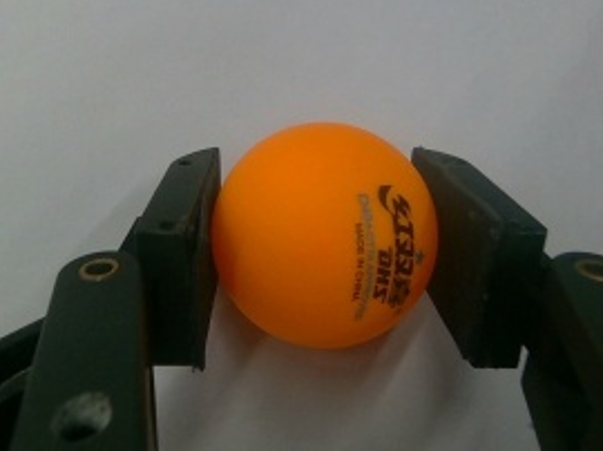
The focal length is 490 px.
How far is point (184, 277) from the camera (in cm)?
7.1
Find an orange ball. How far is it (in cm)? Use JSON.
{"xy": [322, 231], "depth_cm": 6.3}
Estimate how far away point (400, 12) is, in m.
0.142
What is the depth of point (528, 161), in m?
0.118
